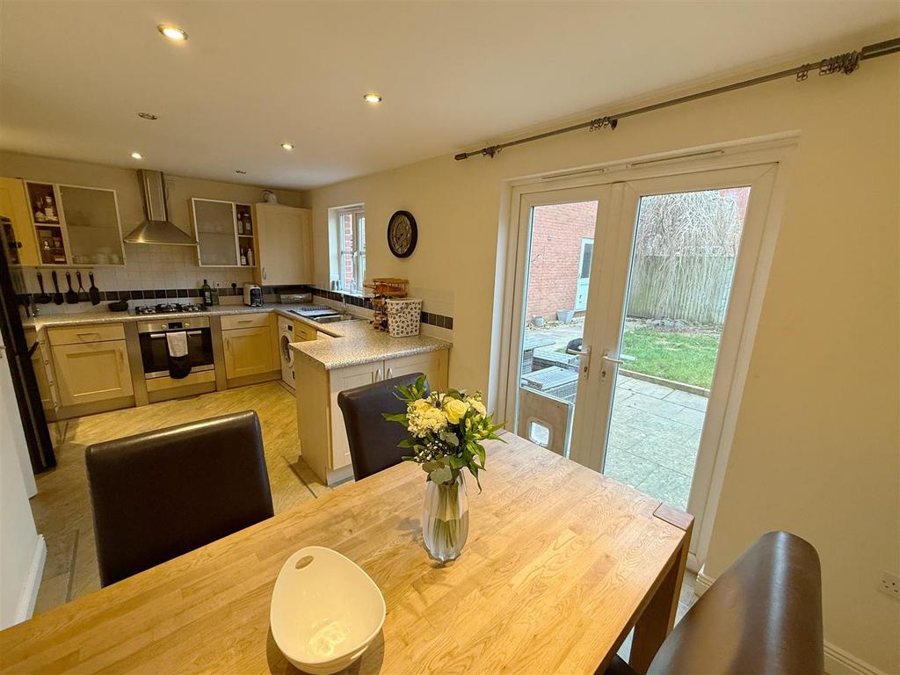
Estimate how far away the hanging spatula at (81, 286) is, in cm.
346.1
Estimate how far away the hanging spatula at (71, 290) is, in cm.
338.7
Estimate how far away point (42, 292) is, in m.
3.24
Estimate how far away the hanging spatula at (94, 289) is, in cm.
350.4
